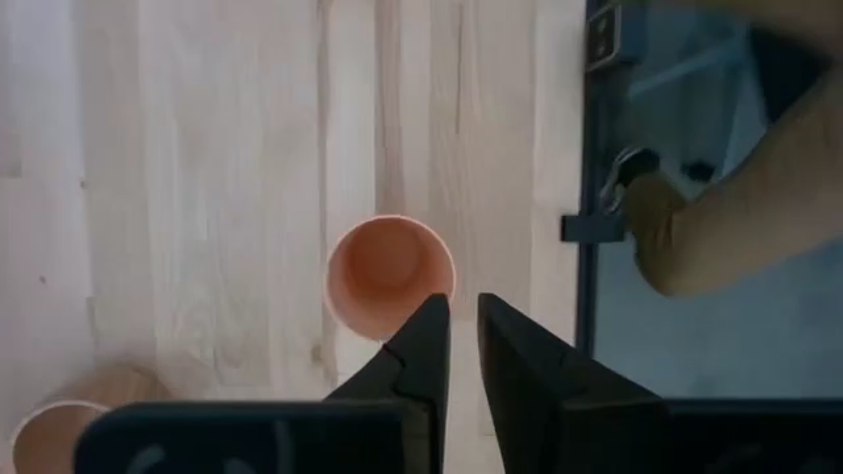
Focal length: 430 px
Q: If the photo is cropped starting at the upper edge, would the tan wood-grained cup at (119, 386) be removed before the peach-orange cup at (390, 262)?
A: no
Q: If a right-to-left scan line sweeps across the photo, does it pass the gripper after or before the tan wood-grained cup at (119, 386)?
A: before
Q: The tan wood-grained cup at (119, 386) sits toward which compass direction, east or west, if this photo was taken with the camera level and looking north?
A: west
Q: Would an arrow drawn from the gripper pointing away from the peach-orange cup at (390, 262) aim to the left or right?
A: right
